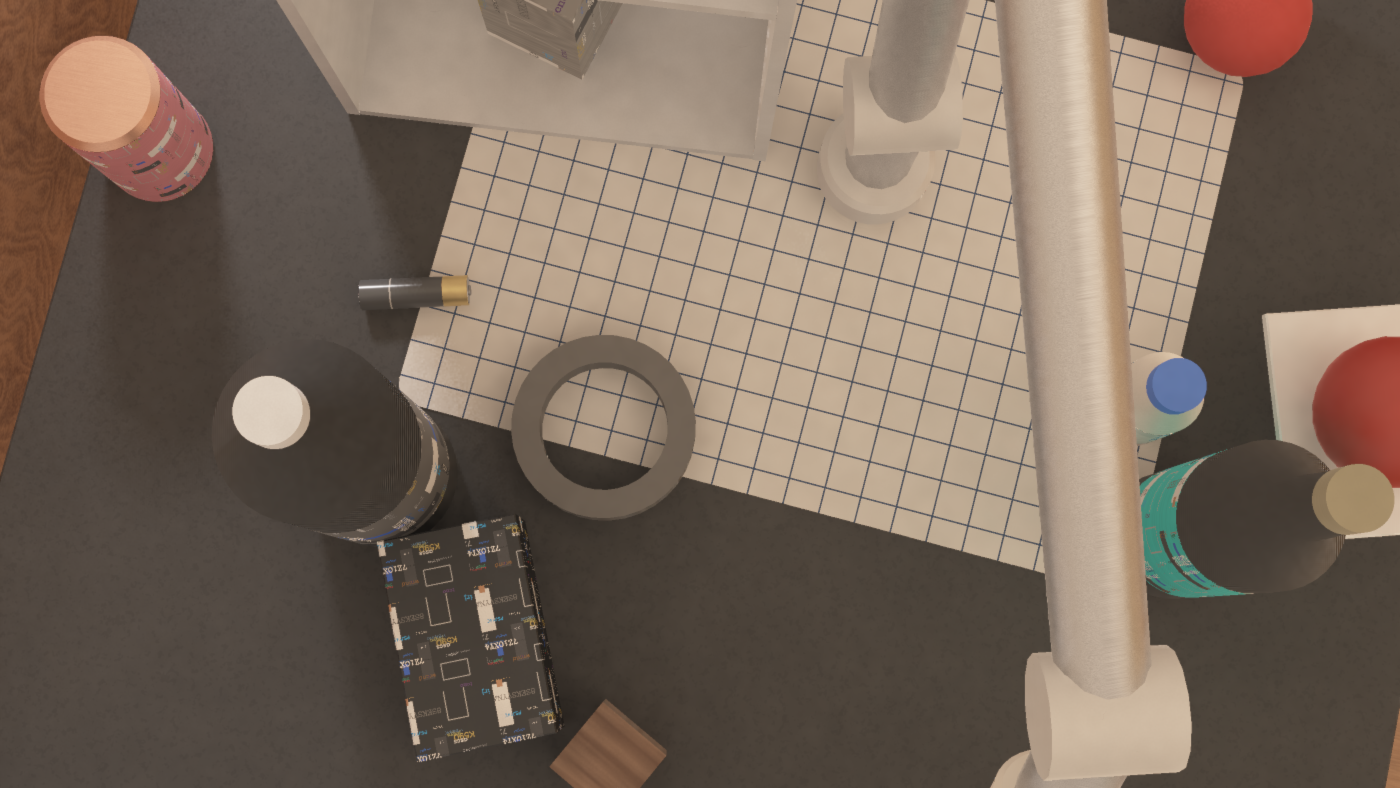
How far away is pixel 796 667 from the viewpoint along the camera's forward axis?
1058 millimetres

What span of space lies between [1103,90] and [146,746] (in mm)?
695

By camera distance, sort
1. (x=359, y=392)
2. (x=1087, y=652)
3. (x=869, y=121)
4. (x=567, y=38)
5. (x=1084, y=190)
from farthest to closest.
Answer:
(x=567, y=38)
(x=869, y=121)
(x=359, y=392)
(x=1087, y=652)
(x=1084, y=190)

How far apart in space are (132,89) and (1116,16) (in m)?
0.593

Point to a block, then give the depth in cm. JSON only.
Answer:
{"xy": [609, 752], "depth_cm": 100.4}

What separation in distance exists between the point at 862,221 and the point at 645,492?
213mm

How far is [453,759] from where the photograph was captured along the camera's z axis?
3.439 feet

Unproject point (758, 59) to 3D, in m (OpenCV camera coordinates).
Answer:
(0.036, -0.207, 1.098)

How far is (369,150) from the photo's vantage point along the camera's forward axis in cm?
109.6

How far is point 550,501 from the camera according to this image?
1044mm

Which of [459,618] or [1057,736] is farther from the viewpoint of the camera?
[459,618]

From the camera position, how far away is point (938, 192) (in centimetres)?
109.7

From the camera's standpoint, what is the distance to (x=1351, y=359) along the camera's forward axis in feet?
3.163

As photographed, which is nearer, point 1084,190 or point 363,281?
point 1084,190

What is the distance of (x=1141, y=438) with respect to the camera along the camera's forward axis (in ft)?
3.405

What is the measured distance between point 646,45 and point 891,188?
0.178 metres

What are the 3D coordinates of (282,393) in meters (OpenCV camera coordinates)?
(-0.179, 0.000, 0.763)

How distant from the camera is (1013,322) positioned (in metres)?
1.087
